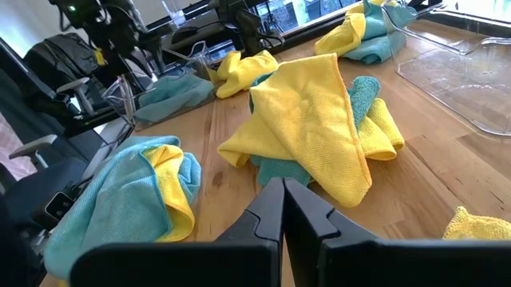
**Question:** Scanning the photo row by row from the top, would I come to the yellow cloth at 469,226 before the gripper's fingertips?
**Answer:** no

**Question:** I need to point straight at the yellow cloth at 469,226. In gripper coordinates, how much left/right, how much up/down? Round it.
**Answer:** right 0.14 meters and down 0.07 meters

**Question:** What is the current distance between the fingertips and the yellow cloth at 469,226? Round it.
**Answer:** approx. 0.17 meters

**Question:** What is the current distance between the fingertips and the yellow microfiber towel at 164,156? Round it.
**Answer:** approx. 0.29 meters

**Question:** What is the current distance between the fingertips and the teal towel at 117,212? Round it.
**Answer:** approx. 0.25 meters

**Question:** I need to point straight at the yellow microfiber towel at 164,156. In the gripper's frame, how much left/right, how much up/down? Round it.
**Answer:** left 0.15 meters and down 0.09 meters

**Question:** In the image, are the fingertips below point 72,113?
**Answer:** yes

